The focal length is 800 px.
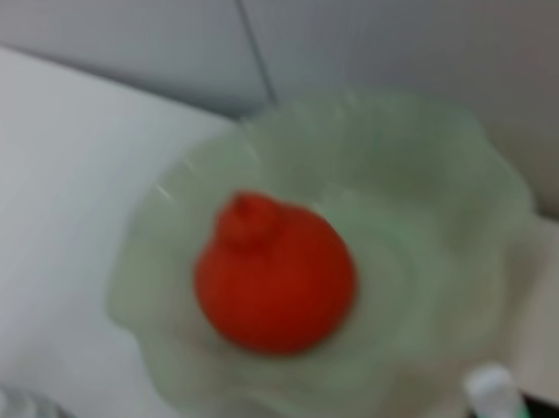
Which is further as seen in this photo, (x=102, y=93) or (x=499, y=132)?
(x=102, y=93)

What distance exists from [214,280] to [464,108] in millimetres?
166

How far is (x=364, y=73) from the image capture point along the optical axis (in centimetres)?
47.0

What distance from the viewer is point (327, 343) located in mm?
408

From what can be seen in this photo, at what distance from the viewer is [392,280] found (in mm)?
428

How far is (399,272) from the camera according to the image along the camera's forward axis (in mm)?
430

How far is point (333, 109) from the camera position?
1.572 feet

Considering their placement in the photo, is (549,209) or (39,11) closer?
(549,209)

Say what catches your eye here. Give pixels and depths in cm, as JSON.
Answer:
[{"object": "orange", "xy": [275, 274], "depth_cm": 38.9}, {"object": "pale green fruit plate", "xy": [437, 211], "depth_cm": 44.5}]

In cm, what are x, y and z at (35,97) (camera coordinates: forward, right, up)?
(67.1, -19.9, 9.1)

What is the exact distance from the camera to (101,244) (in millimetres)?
523

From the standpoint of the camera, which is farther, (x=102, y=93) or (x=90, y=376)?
(x=102, y=93)

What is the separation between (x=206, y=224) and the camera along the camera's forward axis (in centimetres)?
45.8

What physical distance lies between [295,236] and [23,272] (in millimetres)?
217

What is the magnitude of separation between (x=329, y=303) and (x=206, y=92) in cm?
25.2

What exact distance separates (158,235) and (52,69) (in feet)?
0.99

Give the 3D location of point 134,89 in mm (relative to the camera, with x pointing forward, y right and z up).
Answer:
(647, -115, 95)

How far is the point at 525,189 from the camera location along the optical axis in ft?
1.27
